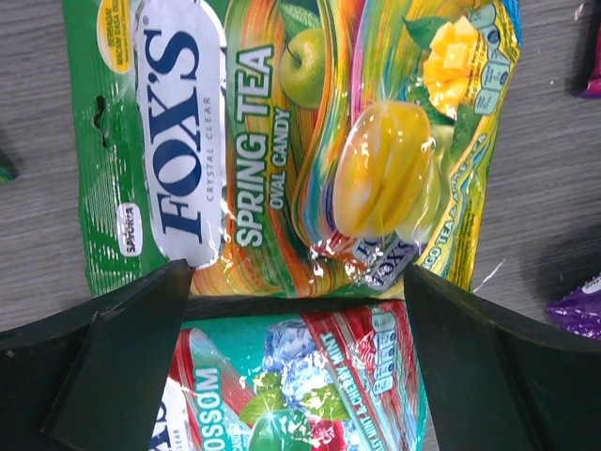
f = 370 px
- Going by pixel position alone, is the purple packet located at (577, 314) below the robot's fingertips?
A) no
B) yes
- B
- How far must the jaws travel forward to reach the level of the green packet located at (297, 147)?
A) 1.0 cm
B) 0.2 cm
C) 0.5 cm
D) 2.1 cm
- D
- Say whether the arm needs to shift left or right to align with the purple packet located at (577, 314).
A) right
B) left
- A
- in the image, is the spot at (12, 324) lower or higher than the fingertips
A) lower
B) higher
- A
